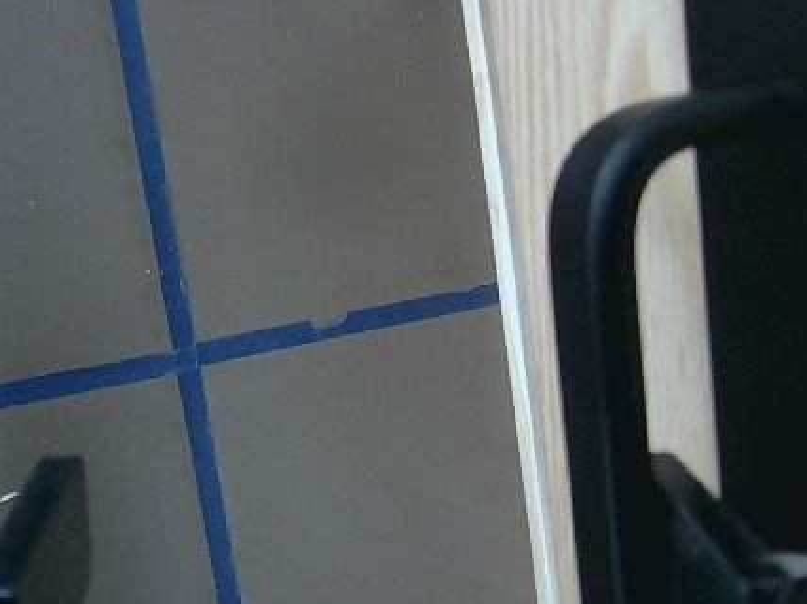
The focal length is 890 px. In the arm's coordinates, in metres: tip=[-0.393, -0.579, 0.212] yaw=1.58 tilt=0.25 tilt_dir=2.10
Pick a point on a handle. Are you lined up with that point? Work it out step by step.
Handle: pixel (604, 443)
Where the gripper would land: (214, 321)
Offset right in the picture ≈ 0.026 m
Offset up in the picture ≈ 0.016 m, after correcting for the viewing angle (in raw pixels, the point is below the landing spot)
Picture right, in the arm's axes = (cos(yaw), sin(yaw)) = (cos(1.58), sin(1.58)) = (-0.009, 1.000)
Picture up, in the arm's axes = (-sin(yaw), cos(yaw)) = (-1.000, -0.009)
Move = offset right × picture right + offset up × picture up = 0.026 × (-0.009, 1.000) + 0.016 × (-1.000, -0.009) = (-0.016, 0.026) m
New position = tip + move = (-0.393, -0.579) + (-0.016, 0.026) = (-0.409, -0.553) m
Distance to move = √((-0.016)² + 0.026²) = 0.031 m
Lined up (within 0.02 m)? 0.031 ≥ 0.02, so no
